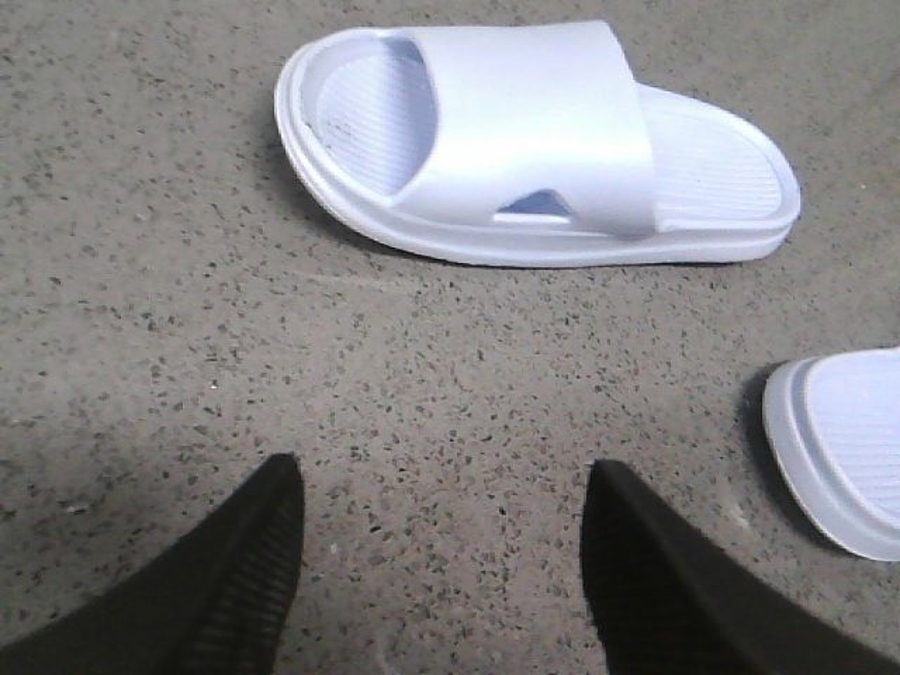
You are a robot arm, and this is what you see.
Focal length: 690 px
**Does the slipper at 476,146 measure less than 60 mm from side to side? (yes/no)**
No.

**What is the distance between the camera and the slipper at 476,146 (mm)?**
Roughly 224 mm.

